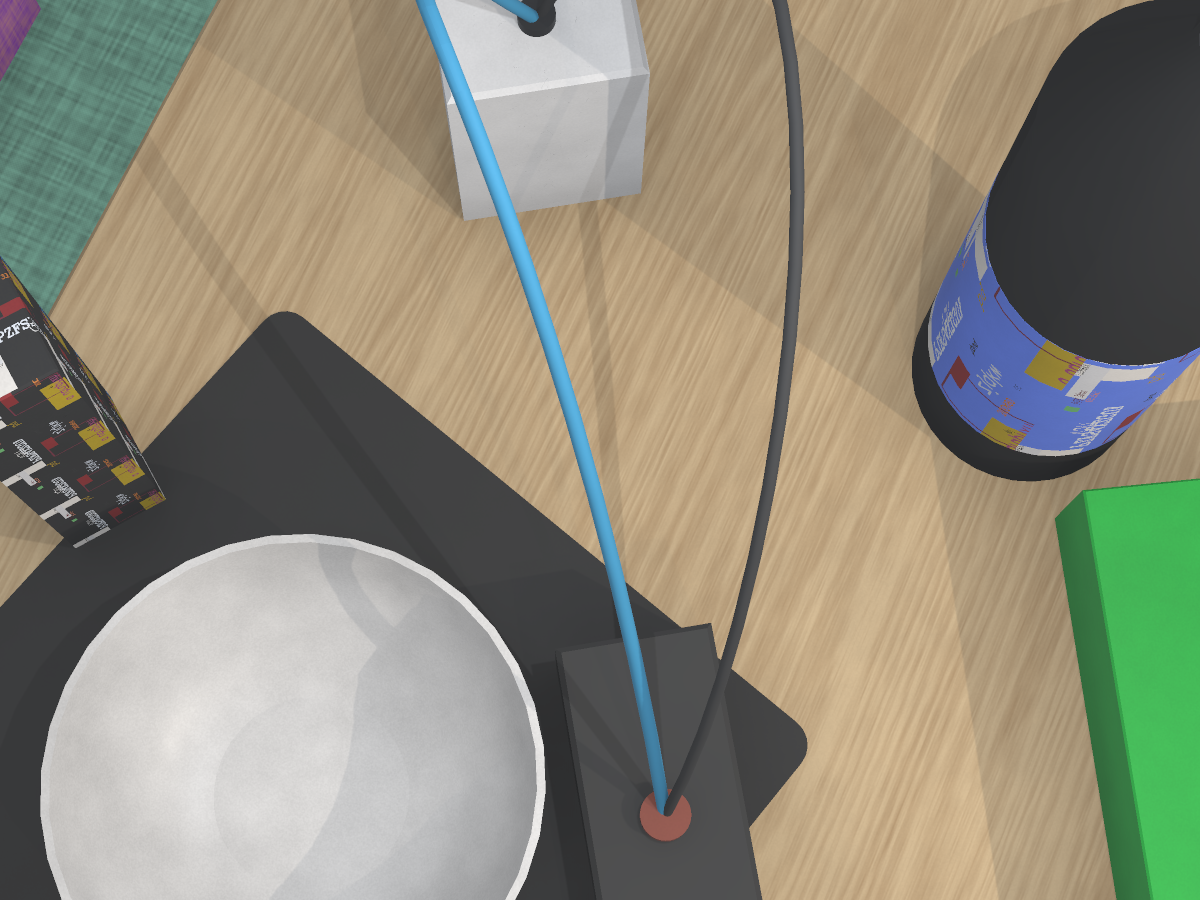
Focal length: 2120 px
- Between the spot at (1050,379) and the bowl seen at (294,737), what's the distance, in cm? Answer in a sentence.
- distance from the spot at (1050,379) to the bowl seen at (294,737) is roughly 30.5 centimetres
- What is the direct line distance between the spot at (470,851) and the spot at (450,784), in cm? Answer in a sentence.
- The 3D distance between the spot at (470,851) and the spot at (450,784) comes to 2.8 centimetres.
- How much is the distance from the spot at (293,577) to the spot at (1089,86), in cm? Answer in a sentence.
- The straight-line distance between the spot at (293,577) and the spot at (1089,86) is 34.1 centimetres.
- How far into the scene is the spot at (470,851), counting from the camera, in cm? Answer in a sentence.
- The distance between the lens and the spot at (470,851) is 76.1 centimetres.
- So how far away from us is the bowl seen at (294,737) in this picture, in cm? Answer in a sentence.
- The camera sees the bowl seen at (294,737) at a depth of 78.6 centimetres.
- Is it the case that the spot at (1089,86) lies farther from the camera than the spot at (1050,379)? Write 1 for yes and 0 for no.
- 0
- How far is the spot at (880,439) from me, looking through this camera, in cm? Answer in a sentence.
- Along the camera's viewing axis, the spot at (880,439) is 82.1 centimetres out.
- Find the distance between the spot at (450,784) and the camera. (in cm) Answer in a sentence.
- The depth of the spot at (450,784) is 77.7 centimetres.
